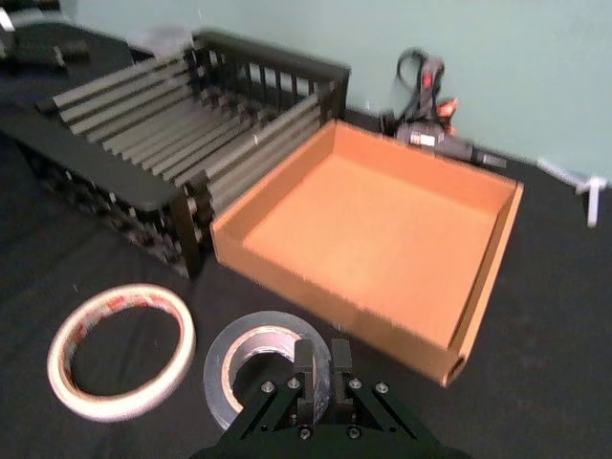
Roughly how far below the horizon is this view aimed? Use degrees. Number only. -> 44
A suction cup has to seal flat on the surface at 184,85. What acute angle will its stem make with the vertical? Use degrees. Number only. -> 88
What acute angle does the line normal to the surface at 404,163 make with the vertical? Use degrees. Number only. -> 87
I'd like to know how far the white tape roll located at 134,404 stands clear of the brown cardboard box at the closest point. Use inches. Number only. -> 2
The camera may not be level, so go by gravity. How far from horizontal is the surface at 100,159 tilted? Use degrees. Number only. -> 3
